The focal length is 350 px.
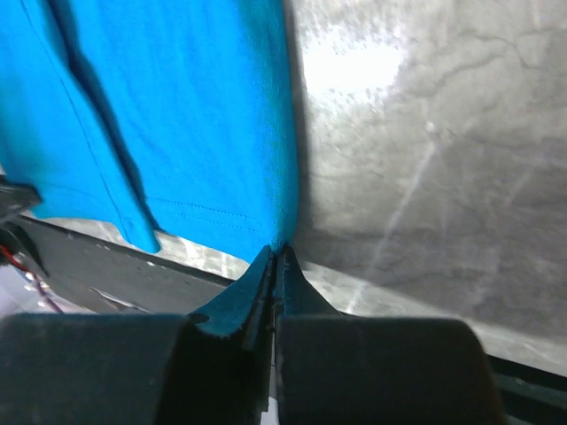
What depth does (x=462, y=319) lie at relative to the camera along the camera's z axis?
126mm

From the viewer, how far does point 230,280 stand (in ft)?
0.653

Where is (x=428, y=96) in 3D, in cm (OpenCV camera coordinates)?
(3.5, -2.9, 8.8)

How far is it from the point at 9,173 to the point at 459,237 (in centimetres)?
27.0

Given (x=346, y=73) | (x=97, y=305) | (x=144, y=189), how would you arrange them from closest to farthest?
(x=346, y=73), (x=144, y=189), (x=97, y=305)

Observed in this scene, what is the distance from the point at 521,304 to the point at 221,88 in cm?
11.8

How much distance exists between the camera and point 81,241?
28.3 cm

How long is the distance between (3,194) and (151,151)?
13.4 centimetres

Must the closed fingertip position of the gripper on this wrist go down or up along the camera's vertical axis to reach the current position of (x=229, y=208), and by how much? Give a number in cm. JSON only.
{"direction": "up", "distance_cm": 1.9}

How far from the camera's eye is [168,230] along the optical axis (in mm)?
188

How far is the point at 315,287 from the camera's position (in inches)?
6.28

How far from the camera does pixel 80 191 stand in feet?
0.685

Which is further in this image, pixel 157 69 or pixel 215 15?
pixel 157 69

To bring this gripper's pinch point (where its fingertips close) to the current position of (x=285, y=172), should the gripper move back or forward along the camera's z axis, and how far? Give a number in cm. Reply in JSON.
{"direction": "back", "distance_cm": 3.2}

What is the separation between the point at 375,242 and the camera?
0.125 metres

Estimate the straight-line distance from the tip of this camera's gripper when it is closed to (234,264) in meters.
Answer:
0.044

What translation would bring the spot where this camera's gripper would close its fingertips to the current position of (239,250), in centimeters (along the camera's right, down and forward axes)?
(-1.8, 0.0, 1.4)

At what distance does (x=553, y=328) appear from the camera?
10.9 cm

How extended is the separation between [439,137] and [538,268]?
4.9 cm

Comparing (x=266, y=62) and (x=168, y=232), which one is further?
(x=168, y=232)

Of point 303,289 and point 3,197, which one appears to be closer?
point 303,289

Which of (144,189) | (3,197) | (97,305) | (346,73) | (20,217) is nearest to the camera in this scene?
(346,73)

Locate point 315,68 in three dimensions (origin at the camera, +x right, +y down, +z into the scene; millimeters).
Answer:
(7, -40, 98)

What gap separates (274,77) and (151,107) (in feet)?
0.205

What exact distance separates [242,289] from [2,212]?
20.9 cm

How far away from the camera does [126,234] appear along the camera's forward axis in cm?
20.6

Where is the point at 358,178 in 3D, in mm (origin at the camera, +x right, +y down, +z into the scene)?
(22, -10, 113)
